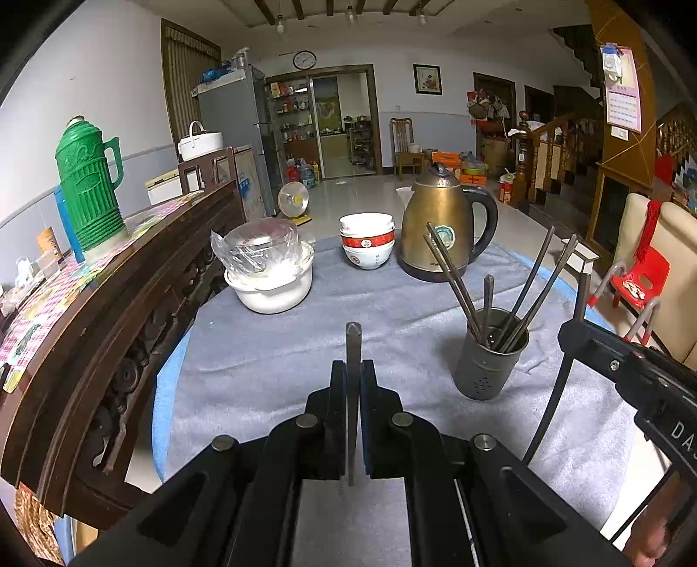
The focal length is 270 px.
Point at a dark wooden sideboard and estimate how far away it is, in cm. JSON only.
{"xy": [131, 279], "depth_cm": 35.1}
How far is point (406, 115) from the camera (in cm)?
367.9
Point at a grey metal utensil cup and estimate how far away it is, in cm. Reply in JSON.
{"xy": [491, 365], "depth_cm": 27.0}
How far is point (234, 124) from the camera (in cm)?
216.2
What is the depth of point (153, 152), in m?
1.461
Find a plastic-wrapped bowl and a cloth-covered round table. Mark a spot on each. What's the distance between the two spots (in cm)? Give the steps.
Plastic-wrapped bowl: at (270, 266), depth ≈ 44.4 cm
Cloth-covered round table: at (270, 358), depth ≈ 41.8 cm
Gap across the image ≈ 15.2 cm
Depth gap = 44.4 - 41.8 = 2.6 cm
Total distance = √(gap across the image² + depth gap²) = √(15.2² + 2.6²) = 15.4 cm
